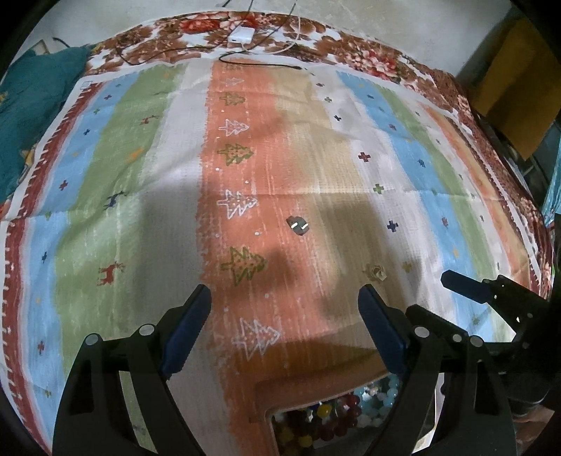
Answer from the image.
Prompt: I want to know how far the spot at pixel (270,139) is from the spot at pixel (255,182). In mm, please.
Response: around 78 millimetres

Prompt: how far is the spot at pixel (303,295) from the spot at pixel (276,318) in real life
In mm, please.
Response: around 34 millimetres

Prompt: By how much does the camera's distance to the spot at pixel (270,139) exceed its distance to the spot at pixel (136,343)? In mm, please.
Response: around 213 millimetres

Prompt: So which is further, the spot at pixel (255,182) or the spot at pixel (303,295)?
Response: the spot at pixel (255,182)

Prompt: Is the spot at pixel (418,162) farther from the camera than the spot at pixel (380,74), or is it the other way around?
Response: the spot at pixel (380,74)

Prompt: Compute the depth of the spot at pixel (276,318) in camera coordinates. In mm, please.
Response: around 183 millimetres

